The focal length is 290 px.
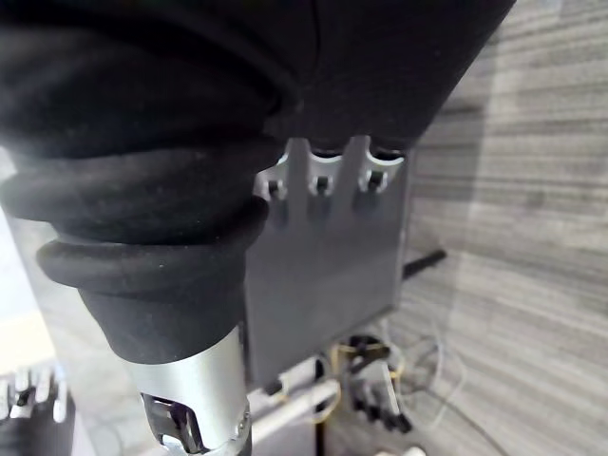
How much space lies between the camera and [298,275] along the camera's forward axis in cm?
41.2

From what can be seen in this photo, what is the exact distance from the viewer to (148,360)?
2.62 inches

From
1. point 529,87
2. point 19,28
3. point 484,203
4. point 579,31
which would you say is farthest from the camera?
point 484,203

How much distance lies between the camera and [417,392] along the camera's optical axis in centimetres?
90.2

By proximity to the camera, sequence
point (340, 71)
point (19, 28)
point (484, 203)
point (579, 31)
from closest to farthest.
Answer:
point (19, 28) < point (340, 71) < point (579, 31) < point (484, 203)

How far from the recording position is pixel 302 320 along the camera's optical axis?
1.458 feet

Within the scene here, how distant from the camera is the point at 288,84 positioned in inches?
2.38

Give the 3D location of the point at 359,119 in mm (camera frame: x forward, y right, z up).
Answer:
(80, 18, 34)

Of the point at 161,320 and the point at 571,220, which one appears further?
the point at 571,220

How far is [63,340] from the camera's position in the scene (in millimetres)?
655

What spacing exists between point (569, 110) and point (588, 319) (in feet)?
1.232

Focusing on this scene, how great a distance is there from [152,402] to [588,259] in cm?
70.0

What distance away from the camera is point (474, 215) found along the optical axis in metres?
0.636

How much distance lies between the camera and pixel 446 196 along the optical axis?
26.58 inches

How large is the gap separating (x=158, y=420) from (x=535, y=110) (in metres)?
0.692

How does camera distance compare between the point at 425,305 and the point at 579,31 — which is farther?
the point at 425,305

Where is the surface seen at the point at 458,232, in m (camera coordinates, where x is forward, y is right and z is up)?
(0.674, 0.379, 0.016)

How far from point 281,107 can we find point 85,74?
3.8 centimetres

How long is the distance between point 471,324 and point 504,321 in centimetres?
7.9

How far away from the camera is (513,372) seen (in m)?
0.656

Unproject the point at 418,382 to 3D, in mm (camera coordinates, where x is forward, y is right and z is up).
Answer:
(887, 376, -442)

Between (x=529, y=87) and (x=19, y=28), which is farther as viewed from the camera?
(x=529, y=87)

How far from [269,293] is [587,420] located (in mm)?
705
